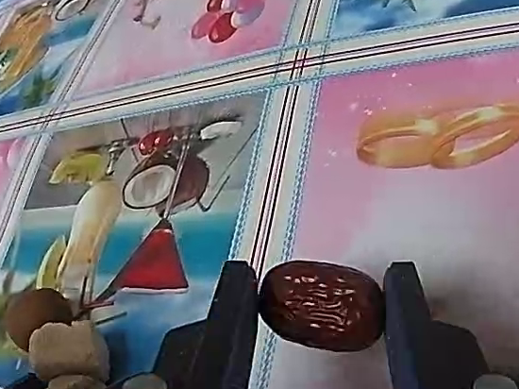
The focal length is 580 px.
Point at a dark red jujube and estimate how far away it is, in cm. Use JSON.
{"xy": [324, 304], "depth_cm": 11.5}
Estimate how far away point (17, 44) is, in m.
0.37
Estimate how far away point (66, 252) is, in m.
0.21
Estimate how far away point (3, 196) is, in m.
0.26
